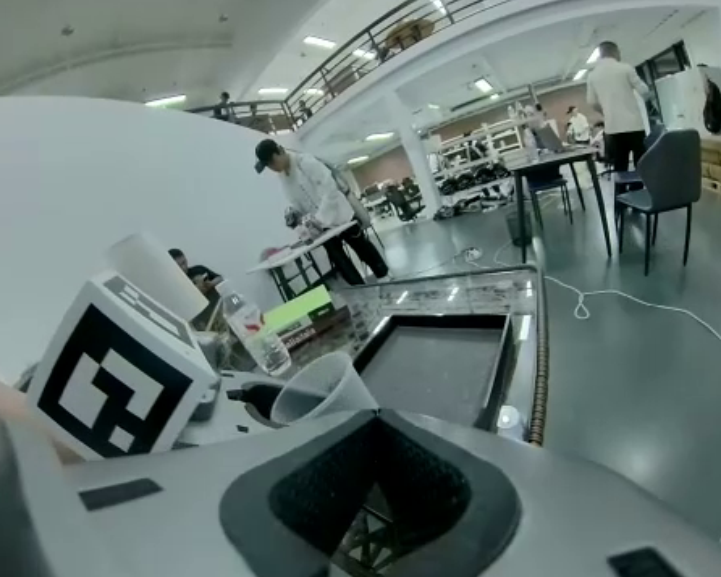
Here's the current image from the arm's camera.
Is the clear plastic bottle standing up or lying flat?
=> The bottle is standing up, though it looks tilted in this view.
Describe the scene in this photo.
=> A wide-angle view shows a cluttered table with a bottle, a cup, a black tray and a block with a black and white marker. Behind it is a large indoor workspace with tables, chairs and several people, including one in a black cap working at a small table. A railed upper level runs overhead.
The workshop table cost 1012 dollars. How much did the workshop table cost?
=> 1012 dollars
Hey, which is nearer the camera, the cup near x=319, y=383 or the spot at x=498, y=231? Answer in a sentence.
=> Of the cup near x=319, y=383 and the spot at x=498, y=231, the camera is closer to the cup near x=319, y=383.
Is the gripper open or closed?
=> It looks closed.
Compute the depth of the spot at x=202, y=430 in camera coordinates. A rough figure will do. Answer in a sentence.
=> From the lens, the spot at x=202, y=430 is about 0.1 m away.
